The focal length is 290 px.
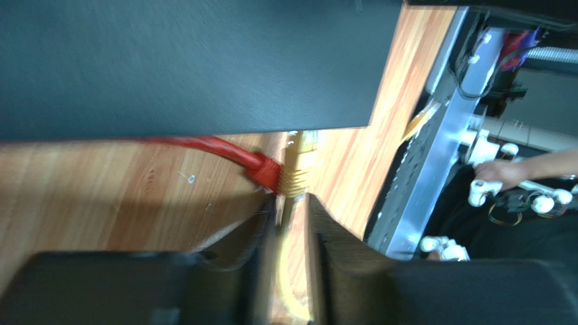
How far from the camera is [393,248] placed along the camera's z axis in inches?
19.79

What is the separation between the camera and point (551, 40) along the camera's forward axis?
1.082 feet

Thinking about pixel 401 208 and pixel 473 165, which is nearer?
pixel 401 208

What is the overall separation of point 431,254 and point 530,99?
15.751 feet

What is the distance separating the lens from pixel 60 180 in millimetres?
72

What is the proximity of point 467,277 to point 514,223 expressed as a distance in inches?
39.08

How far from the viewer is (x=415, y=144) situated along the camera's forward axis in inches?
14.52

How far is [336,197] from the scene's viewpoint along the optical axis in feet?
0.738

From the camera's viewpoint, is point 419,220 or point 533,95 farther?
point 533,95

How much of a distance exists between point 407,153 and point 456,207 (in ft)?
2.268

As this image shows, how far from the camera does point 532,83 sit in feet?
14.013

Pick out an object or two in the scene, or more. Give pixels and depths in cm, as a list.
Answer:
- red plug (268, 173): 13.3 cm
- yellow plug (296, 180): 13.4 cm

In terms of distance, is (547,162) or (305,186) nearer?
(305,186)

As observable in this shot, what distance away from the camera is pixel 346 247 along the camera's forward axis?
82mm

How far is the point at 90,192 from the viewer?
79mm

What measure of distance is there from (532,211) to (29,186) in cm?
105.4

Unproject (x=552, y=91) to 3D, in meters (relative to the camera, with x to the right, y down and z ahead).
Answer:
(3.604, -1.030, 4.033)

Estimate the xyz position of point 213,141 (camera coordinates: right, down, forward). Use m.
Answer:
(-0.029, -0.009, 0.105)
